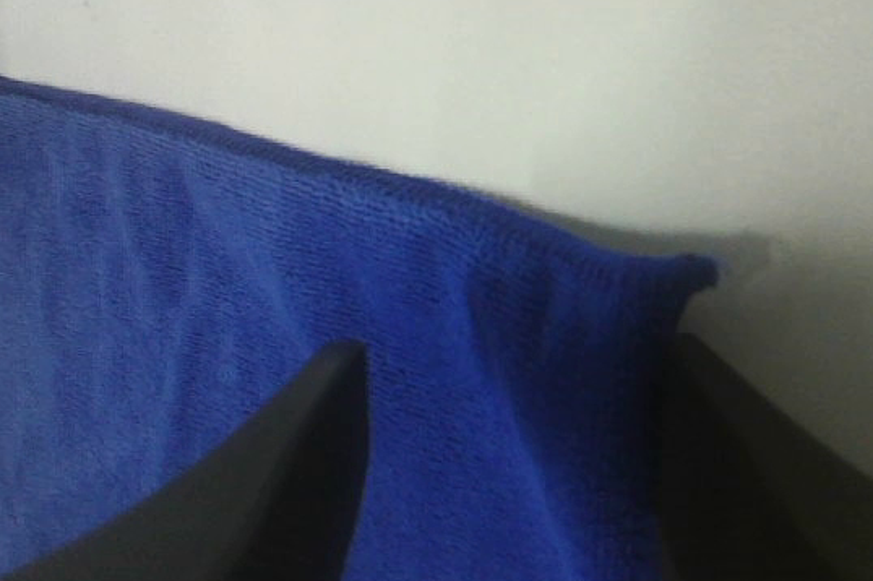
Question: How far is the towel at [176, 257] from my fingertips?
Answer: 11.6 cm

